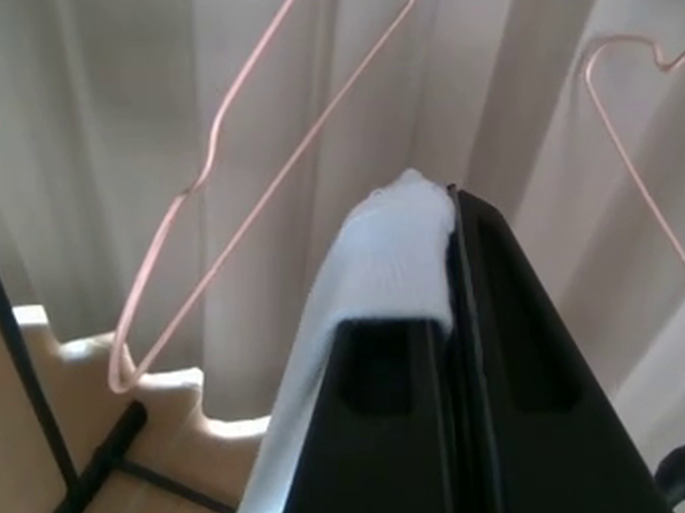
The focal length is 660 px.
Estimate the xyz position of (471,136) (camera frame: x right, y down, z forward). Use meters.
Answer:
(0.146, -0.136, 0.727)

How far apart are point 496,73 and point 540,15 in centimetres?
9.7

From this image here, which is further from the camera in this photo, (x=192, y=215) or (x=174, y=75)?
(x=192, y=215)

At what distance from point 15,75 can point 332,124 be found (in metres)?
0.560

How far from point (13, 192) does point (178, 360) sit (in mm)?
458

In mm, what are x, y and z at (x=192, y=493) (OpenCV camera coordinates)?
(-280, 448, 1270)

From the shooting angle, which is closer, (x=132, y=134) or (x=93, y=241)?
(x=132, y=134)

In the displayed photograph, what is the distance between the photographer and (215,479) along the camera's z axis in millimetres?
1299

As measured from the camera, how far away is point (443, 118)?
0.712 meters

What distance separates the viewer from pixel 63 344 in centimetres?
145.8

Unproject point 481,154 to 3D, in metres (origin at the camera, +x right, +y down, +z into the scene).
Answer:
(0.158, -0.116, 0.728)

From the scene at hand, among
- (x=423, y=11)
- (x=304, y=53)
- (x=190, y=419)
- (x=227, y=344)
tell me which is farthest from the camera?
(x=190, y=419)

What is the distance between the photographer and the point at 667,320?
70.4 centimetres

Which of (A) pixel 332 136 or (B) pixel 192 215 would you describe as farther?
(B) pixel 192 215

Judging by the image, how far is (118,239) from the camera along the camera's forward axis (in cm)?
107.5

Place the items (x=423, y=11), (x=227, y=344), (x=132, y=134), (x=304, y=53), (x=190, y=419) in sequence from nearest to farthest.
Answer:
(x=423, y=11)
(x=304, y=53)
(x=132, y=134)
(x=227, y=344)
(x=190, y=419)

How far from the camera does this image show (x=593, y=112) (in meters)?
0.587

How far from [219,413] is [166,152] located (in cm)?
61.2

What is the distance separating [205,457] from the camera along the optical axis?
1329 millimetres

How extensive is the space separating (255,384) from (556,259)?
26.46 inches

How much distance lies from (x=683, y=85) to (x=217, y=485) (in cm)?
108.1

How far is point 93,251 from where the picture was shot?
48.42 inches

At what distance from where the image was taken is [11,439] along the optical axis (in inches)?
51.91
